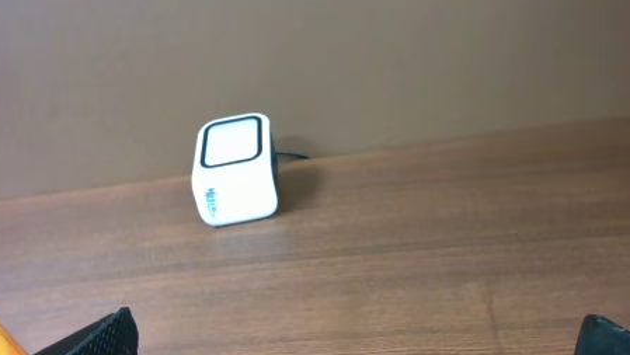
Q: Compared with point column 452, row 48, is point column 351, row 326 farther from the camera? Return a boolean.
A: false
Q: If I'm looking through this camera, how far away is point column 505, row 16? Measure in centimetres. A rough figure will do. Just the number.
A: 53
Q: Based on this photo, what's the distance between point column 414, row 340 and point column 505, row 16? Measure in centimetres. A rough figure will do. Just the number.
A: 41
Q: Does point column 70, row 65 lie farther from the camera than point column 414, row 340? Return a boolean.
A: true
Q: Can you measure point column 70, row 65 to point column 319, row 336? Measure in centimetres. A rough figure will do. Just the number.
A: 51
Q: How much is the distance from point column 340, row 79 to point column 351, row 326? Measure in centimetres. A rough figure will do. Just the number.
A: 34
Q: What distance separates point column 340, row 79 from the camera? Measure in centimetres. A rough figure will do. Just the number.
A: 59
